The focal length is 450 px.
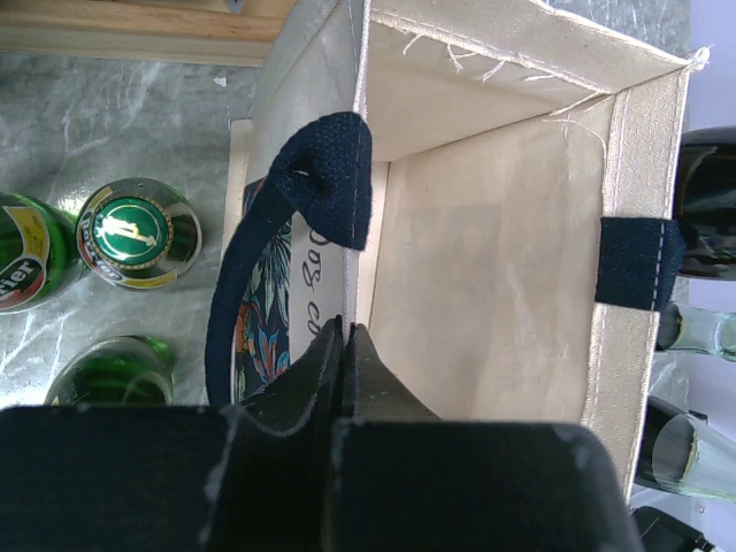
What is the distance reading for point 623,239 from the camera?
203mm

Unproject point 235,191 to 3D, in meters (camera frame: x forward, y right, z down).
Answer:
(0.357, -0.104, -0.069)

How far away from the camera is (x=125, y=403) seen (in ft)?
0.753

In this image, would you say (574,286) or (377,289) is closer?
(574,286)

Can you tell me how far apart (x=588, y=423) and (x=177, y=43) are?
0.341 meters

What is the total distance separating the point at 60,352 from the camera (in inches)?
12.36

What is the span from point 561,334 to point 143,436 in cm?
23.8

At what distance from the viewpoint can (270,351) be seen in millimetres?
195

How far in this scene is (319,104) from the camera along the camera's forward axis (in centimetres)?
15.4

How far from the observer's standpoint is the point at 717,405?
24.97 inches

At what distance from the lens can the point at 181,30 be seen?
0.287 meters

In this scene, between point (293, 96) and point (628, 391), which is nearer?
point (293, 96)

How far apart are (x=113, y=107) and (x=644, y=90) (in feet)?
1.077

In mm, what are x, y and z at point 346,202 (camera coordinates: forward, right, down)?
(126, -6, -21)

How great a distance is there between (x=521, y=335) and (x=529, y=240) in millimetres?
55

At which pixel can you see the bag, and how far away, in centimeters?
(495, 277), 28.2 centimeters

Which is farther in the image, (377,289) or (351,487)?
(377,289)

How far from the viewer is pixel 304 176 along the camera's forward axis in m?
0.136
